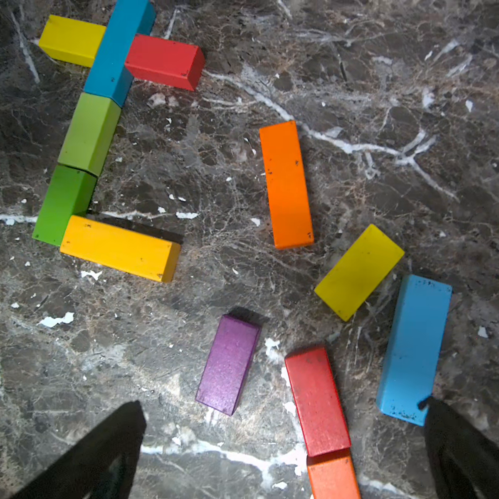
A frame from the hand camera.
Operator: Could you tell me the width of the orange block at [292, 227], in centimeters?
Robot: 2.8cm.
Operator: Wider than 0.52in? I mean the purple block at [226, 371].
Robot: Yes.
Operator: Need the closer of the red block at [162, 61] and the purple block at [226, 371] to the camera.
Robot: The purple block.
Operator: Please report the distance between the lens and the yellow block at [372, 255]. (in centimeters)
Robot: 19.3cm.
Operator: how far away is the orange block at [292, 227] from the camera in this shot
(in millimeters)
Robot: 203mm.
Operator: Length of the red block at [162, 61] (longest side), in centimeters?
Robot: 6.4cm.
